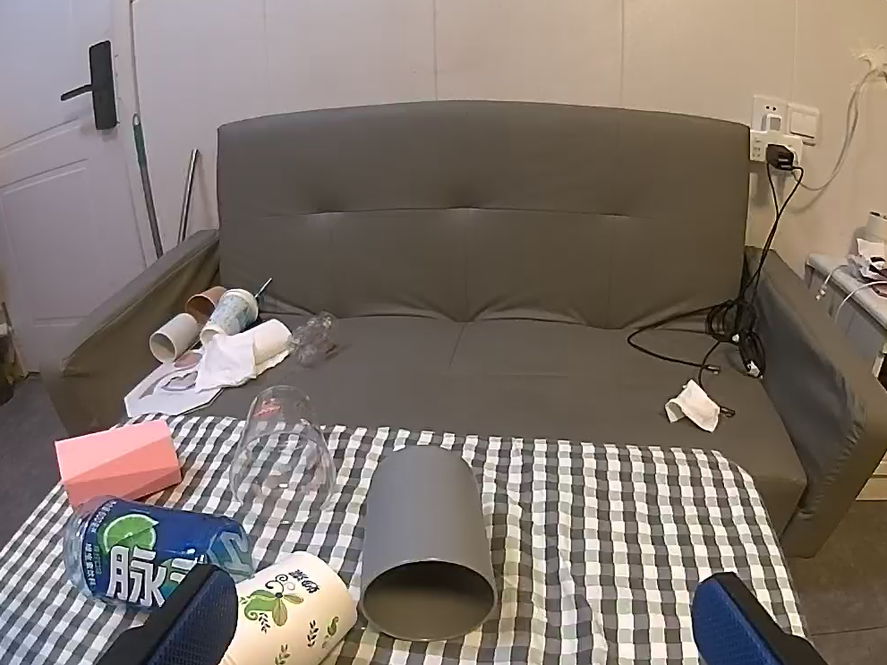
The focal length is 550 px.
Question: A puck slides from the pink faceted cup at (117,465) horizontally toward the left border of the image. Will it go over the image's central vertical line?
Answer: no

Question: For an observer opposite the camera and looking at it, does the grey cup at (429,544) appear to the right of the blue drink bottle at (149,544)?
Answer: no

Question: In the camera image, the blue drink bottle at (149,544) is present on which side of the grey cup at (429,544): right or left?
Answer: left

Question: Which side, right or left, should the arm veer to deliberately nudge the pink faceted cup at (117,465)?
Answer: left

